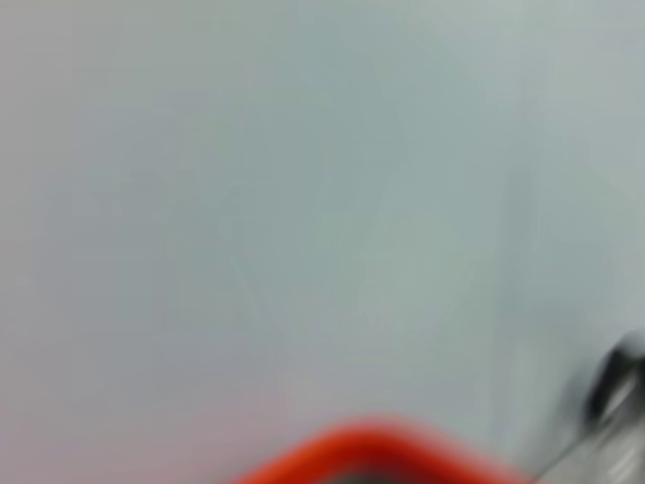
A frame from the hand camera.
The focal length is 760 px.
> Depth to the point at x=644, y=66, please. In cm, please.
Somewhere near 59.9 cm.
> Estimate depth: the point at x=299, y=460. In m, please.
Depth: 0.426 m.
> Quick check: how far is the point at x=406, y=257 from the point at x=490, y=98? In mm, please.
~113 mm
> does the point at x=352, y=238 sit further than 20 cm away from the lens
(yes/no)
yes
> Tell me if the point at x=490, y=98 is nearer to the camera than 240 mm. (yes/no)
no
